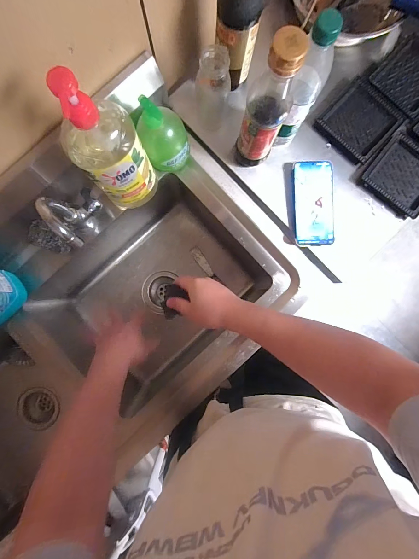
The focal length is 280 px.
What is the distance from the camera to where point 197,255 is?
2.596 ft

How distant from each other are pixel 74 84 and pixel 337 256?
5.307 feet

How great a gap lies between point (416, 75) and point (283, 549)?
2.675 feet

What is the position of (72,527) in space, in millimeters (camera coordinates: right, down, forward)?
(-157, 285, 316)

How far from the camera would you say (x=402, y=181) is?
56.8cm

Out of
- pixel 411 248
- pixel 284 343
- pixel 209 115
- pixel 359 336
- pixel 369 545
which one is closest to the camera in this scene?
pixel 369 545

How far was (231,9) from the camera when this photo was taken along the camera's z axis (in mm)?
415

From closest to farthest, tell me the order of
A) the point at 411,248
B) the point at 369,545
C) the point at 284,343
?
the point at 369,545, the point at 284,343, the point at 411,248

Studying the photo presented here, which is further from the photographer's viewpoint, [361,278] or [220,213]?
[361,278]

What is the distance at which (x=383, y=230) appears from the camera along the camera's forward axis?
1.576m

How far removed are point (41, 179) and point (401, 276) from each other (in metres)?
1.787

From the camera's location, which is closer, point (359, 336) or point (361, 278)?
point (359, 336)

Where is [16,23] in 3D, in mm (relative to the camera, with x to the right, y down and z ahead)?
(-251, -333, 359)

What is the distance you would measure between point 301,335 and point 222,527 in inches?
8.68

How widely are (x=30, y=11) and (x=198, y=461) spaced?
0.628m

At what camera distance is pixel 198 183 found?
592 millimetres

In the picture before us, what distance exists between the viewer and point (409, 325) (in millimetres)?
1568

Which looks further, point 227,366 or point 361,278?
point 361,278

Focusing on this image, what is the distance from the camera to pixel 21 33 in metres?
0.366

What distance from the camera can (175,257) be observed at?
80.5 cm

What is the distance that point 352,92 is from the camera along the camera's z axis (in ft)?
1.866

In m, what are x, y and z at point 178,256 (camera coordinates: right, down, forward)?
(-0.091, -0.068, 0.804)

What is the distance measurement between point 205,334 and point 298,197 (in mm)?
405
